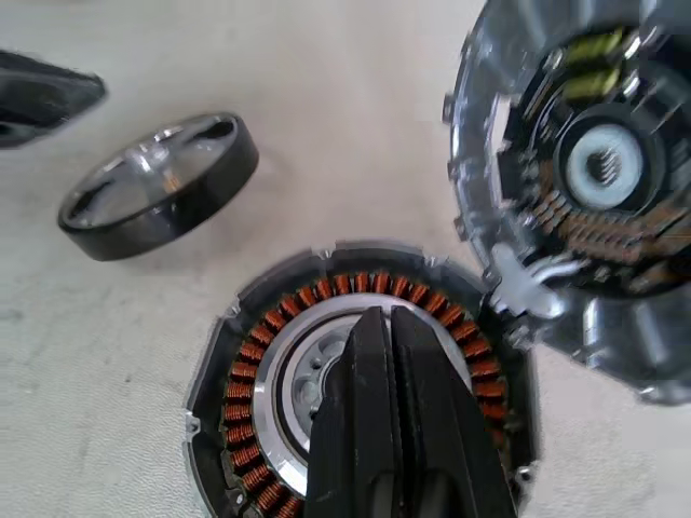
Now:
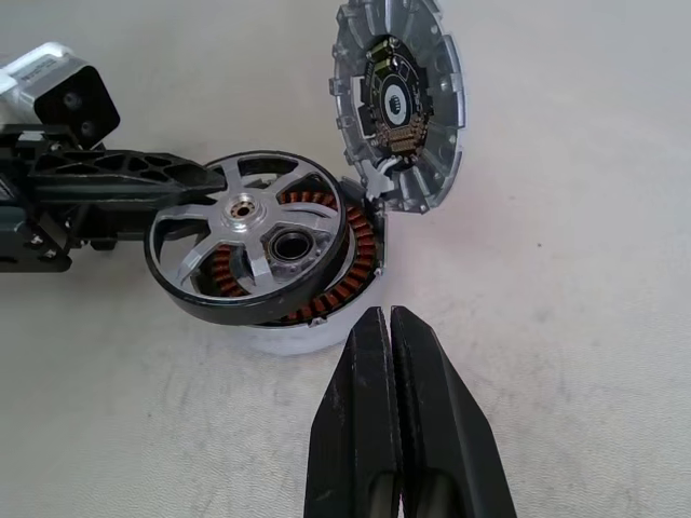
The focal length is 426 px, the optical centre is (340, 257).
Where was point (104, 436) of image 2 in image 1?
out of view
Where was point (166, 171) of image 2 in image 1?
moved
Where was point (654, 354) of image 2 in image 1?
out of view
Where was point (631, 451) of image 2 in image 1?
out of view
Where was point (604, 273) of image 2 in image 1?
out of view
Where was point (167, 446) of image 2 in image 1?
out of view
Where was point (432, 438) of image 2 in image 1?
on the gripper
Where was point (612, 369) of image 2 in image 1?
out of view
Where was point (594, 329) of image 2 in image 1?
out of view
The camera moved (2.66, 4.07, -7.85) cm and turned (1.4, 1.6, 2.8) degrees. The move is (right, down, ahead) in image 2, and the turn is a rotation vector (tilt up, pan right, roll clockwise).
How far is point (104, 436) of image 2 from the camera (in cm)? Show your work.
In image 1: out of view, so can't triangulate
Depth ≈ 17.2 cm
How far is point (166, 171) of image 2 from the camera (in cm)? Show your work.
In image 1: it moved, so can't triangulate
Depth ≈ 15.5 cm
